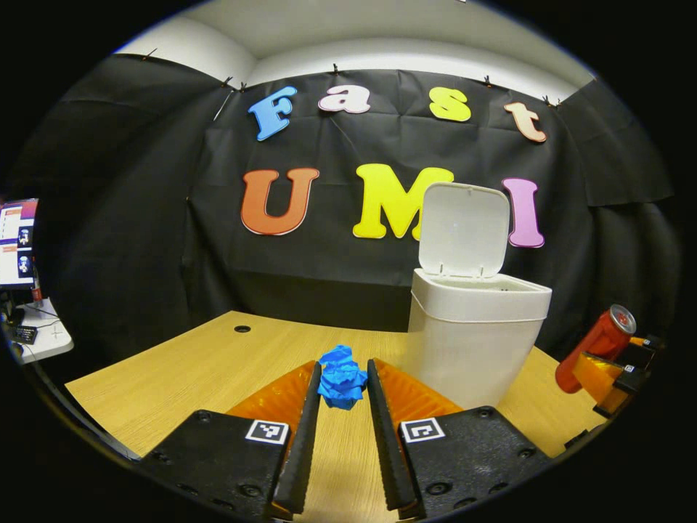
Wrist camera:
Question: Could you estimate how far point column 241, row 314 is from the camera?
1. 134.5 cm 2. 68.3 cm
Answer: 2

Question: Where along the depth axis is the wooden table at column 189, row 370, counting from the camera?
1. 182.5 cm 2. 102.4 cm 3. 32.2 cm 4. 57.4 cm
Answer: 3

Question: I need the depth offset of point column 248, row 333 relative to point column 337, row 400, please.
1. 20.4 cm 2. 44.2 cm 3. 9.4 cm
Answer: 2

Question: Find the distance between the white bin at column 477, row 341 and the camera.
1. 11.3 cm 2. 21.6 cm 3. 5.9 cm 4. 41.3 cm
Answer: 2

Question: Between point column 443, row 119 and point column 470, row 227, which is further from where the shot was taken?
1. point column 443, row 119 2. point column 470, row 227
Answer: 1

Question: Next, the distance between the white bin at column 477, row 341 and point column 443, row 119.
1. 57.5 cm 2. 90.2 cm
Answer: 2

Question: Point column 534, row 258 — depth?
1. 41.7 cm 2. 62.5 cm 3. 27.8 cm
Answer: 2

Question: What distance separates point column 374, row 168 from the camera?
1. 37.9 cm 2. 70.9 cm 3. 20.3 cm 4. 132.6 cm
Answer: 2

